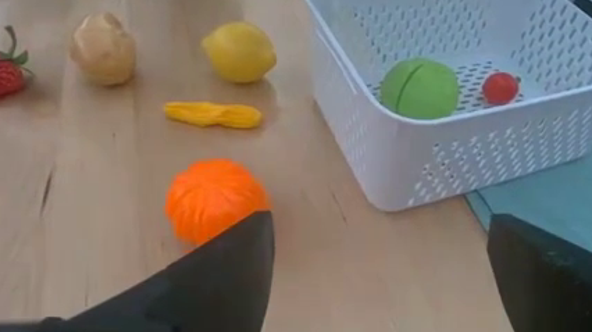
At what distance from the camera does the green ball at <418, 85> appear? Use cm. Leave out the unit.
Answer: 29.6
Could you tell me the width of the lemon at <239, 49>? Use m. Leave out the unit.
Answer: 0.045
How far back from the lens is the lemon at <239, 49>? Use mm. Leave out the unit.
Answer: 320
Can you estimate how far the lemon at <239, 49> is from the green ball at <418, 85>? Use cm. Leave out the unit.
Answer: 12.8
